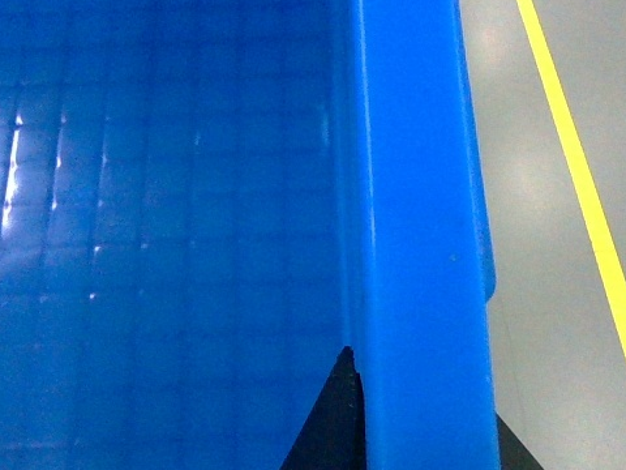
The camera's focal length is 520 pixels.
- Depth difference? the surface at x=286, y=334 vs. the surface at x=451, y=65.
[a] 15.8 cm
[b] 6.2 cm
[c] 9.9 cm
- a
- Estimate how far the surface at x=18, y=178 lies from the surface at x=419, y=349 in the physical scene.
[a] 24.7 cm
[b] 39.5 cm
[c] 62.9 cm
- a
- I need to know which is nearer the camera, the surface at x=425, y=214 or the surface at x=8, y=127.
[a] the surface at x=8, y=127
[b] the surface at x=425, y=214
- b
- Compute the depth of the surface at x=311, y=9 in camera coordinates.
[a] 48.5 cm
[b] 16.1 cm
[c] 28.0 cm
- c
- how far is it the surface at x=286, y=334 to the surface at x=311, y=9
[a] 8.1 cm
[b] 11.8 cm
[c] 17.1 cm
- c
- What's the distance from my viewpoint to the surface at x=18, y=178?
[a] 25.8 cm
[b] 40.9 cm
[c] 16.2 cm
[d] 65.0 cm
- a
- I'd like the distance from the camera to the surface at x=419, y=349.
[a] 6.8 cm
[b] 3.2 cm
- a
